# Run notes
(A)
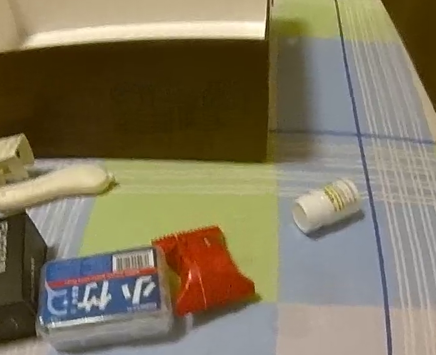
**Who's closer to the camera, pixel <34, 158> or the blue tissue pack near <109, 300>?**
Of pixel <34, 158> and the blue tissue pack near <109, 300>, the lower depth value goes to the blue tissue pack near <109, 300>.

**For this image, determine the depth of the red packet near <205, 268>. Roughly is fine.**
The red packet near <205, 268> lies at roughly 28 cm from the camera.

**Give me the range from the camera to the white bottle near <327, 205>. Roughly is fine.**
The scene depth at the white bottle near <327, 205> is 32 cm.

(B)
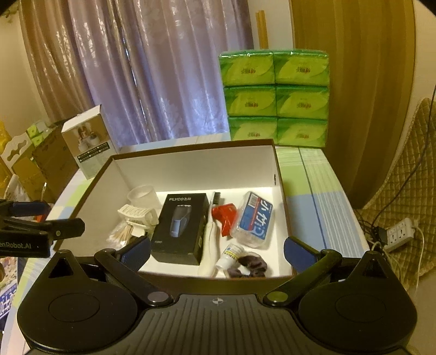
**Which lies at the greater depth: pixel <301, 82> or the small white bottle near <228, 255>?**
Of pixel <301, 82> and the small white bottle near <228, 255>, the one sitting further away is pixel <301, 82>.

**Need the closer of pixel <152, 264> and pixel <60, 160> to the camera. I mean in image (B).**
Of pixel <152, 264> and pixel <60, 160>, the camera is closer to pixel <152, 264>.

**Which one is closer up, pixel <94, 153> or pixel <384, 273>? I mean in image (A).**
The nearer to the camera, of pixel <94, 153> and pixel <384, 273>, is pixel <384, 273>.

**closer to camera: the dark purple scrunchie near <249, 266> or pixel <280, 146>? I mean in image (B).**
Of the dark purple scrunchie near <249, 266> and pixel <280, 146>, nearest the camera position is the dark purple scrunchie near <249, 266>.

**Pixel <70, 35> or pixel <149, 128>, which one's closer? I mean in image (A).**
Comparing how far pixel <149, 128> and pixel <70, 35> are from the camera, the nearer is pixel <149, 128>.

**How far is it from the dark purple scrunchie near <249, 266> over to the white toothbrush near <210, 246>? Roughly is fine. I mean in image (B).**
The direct distance between the dark purple scrunchie near <249, 266> and the white toothbrush near <210, 246> works out to 8 cm.

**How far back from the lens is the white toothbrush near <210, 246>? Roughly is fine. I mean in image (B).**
The camera sees the white toothbrush near <210, 246> at a depth of 33 cm.

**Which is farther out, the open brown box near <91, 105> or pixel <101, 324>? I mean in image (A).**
Between the open brown box near <91, 105> and pixel <101, 324>, the object deeper in the scene is the open brown box near <91, 105>.

